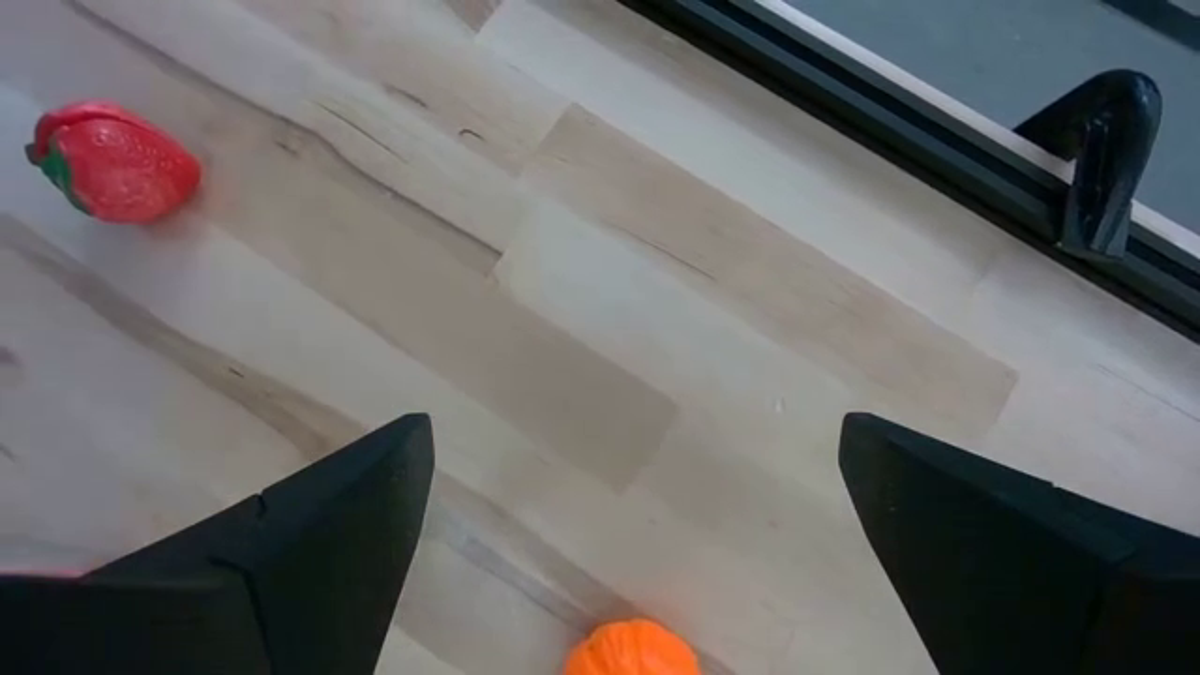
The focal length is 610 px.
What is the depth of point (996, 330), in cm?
25.5
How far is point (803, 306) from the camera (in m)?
0.26
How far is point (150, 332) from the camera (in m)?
0.25
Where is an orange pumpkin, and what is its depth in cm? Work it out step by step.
Position in the image: (630, 647)
Edges: (578, 646), (687, 646)
Size in the image = 687 - 578 = 109 px
True size ≈ 3.8 cm
Distance from the camera = focal length × true size / size in the image = 610 × 3.8 / 109 = 21.3 cm
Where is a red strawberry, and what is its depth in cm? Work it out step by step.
Position in the image: (109, 158)
Edges: (82, 211), (140, 118)
Size in the image = √((140 - 82)² + (211 - 118)²) = 110 px
True size ≈ 4.2 cm
Distance from the camera = focal length × true size / size in the image = 610 × 4.2 / 110 = 23.3 cm
